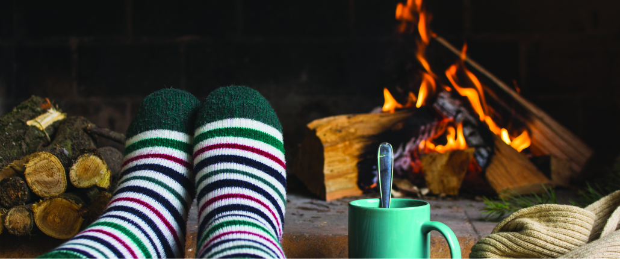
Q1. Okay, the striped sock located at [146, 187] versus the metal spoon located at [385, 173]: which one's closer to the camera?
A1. metal spoon

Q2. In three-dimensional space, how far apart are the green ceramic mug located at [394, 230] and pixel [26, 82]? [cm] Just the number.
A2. 110.5

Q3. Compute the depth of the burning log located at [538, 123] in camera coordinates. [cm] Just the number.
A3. 113.3

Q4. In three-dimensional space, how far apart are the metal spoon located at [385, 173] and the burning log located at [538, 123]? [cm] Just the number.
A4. 71.4

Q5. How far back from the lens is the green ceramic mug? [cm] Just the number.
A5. 51.5

